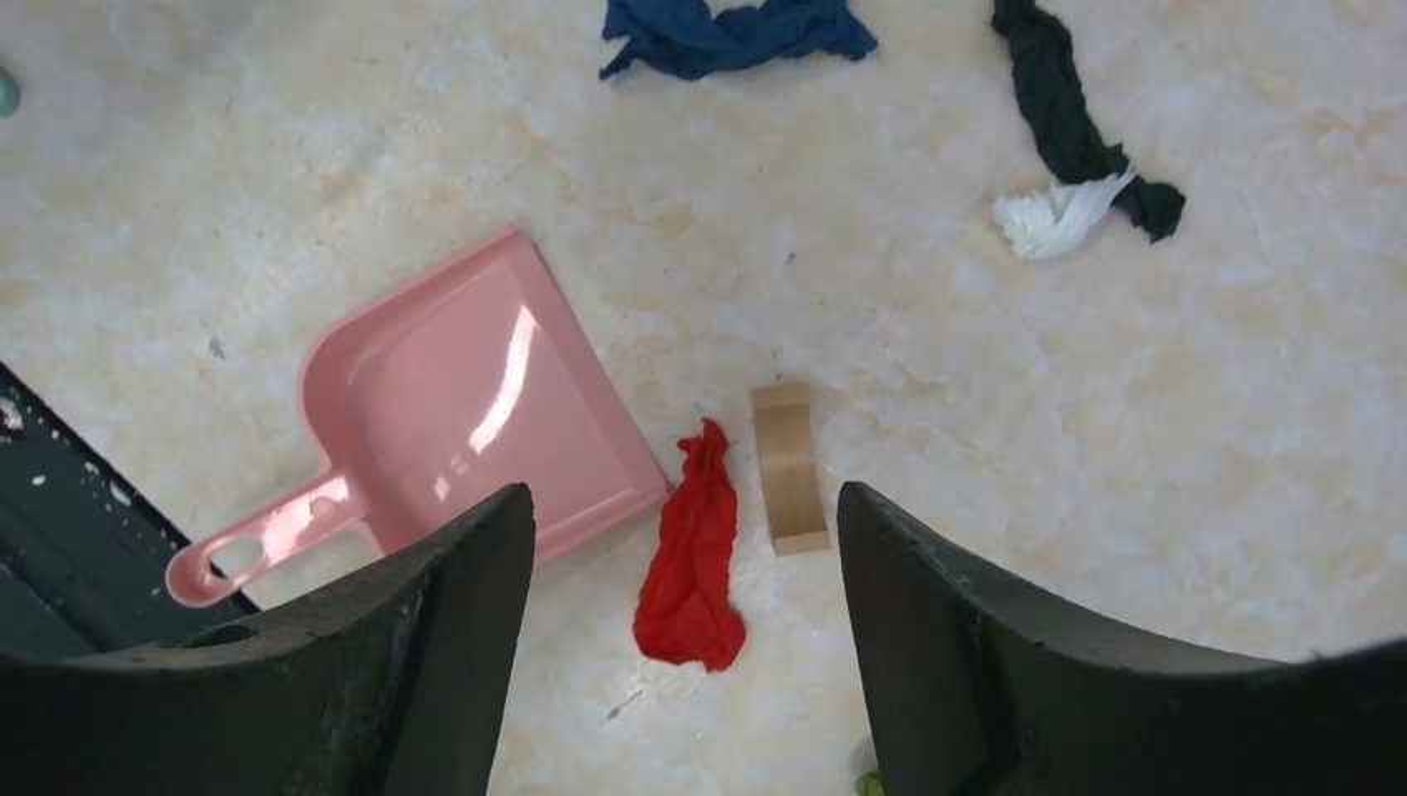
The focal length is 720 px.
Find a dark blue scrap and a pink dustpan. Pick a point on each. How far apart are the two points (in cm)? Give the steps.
Dark blue scrap: pixel (691, 42), depth ≈ 31.3 cm
Pink dustpan: pixel (462, 402), depth ≈ 34.5 cm
Offset in the image plane ≈ 19.3 cm
Depth offset = 34.5 − 31.3 = 3.2 cm
Straight-line distance = √(offset in the image plane² + depth offset²) = √(19.3² + 3.2²) = 19.6 cm
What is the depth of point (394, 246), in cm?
34.3
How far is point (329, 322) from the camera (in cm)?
34.5
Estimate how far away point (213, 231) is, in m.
0.343
